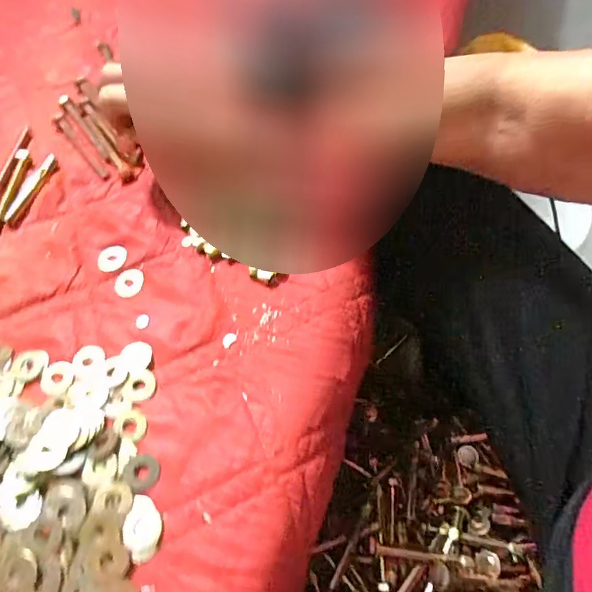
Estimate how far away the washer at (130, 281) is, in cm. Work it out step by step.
Endpoints: (114, 283), (143, 283)
Physical span ~ 2.5 cm
Apparent span = 143 - 114 = 29 px
Focal length ~ 470 px
Depth = focal length * physical span / apparent span = 470 * 2.5 / 29 = 40.5 cm
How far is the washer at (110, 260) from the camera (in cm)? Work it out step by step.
Endpoints: (97, 258), (126, 258)
Physical span ~ 2.6 cm
Apparent span = 126 - 97 = 29 px
Depth = focal length * physical span / apparent span = 470 * 2.6 / 29 = 42.1 cm
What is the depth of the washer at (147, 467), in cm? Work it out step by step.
Endpoints: (122, 473), (160, 473)
Physical span ~ 2.6 cm
Apparent span = 160 - 122 = 38 px
Depth = focal length * physical span / apparent span = 470 * 2.6 / 38 = 32.2 cm
